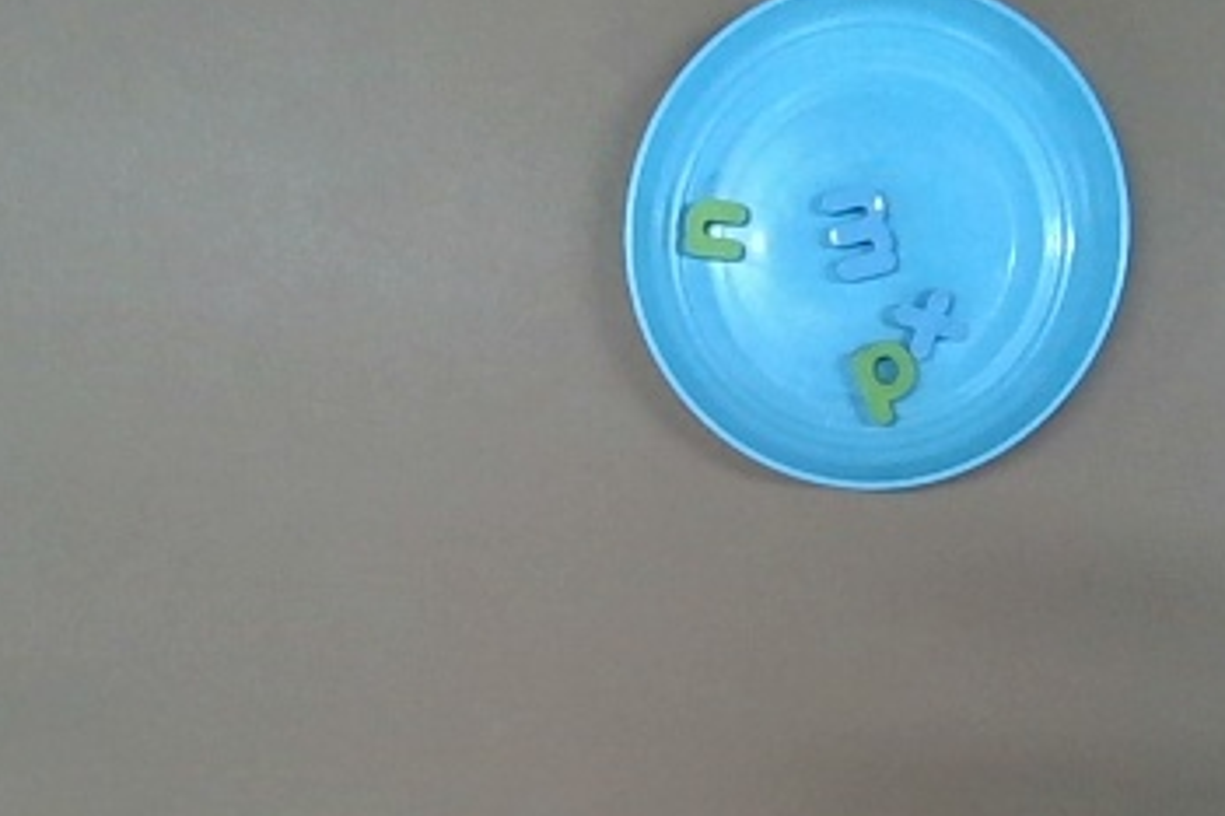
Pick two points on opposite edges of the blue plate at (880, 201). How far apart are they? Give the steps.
Actual size ≈ 19.8 cm
Opposite edges: (628, 231), (1128, 231)
Size in pixels = 1128 - 628 = 500 px
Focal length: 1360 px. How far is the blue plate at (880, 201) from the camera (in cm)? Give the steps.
Distance from the camera = focal length * actual size / size in pixels = 1360 * 19.8 / 500 = 53.9 cm
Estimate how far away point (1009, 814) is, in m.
0.604
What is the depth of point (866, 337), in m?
0.563
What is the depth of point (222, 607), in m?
0.598
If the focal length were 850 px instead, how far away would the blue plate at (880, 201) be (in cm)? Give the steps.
Distance from the camera = focal length * actual size / size in pixels = 850 * 19.8 / 500 = 33.7 cm
